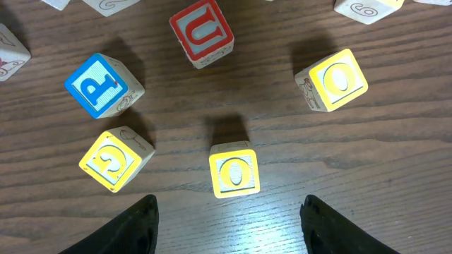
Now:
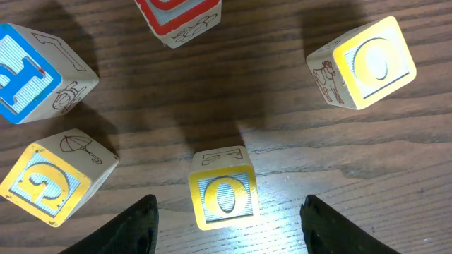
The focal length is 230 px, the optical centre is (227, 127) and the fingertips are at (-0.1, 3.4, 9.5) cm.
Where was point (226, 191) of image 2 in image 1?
[235, 169]
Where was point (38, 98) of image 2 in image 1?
[111, 101]
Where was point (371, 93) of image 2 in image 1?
[337, 100]
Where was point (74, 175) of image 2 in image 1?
[130, 154]
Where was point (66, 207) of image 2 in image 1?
[122, 178]
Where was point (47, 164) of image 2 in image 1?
[113, 146]
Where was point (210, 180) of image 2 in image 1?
[224, 161]
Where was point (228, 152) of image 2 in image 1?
[237, 143]
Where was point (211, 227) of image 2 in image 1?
[224, 196]
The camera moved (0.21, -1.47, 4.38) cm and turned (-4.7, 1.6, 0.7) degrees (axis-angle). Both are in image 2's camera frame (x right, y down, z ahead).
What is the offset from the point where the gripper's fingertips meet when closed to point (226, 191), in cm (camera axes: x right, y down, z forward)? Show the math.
Match in image 1: (235, 169)
Lens distortion: small
Corrected for the turn = (235, 169) rotated by (4.7, -1.6, -0.7) degrees = (229, 150)
Shift in y = 150 − 191 = -41 px
Pixels from centre = 150 − 127 = 23 px
Depth = (focal length × move down − pixels from centre × move ahead) / shift = (230 × (-1.47) − 23 × 4.38) / (-41) = (-338.1 − 100.74) / (-41) = -438.84 / (-41) = 10.7 cm
Right of the camera = (x − centre x) × depth / focal length = (226 − 227) × 10.7 / 230 = 0.0 cm
Down from the camera = (y − centre y) × depth / focal length = (191 − 127) × 10.7 / 230 = 3.0 cm
Offset = (right, down, depth) − fingertips = (0.0, 3.0, 10.7) − (-0.1, 3.4, 9.5) = (0.1, -0.4, 1.2) cm
Is that point where the fingertips would close? maybe
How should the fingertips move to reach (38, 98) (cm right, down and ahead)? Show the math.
Match in image 1: (111, 101)
Lens distortion: small
Corrected for the turn = (111, 101) rotated by (4.7, -1.6, -0.7) degrees = (101, 83)
Shift in x = 101 − 38 = 63 px
Pixels from centre = 101 − 227 = -126 px
Depth = (focal length × move right − pixels from centre × move ahead) / shift = (230 × 0.21 − (-126) × 4.38) / 63 = (48.3 − (-551.88)) / 63 = 600.18 / 63 = 9.5 cm
Right of the camera = (x − centre x) × depth / focal length = (38 − 227) × 9.5 / 230 = -7.8 cm
Down from the camera = (y − centre y) × depth / focal length = (98 − 127) × 9.5 / 230 = -1.2 cm
Offset = (right, down, depth) − fingertips = (-7.8, -1.2, 9.5) − (-0.1, 3.4, 9.5) = (-7.7, -4.6, 0.0) cm
Is that point where the fingertips would close? no
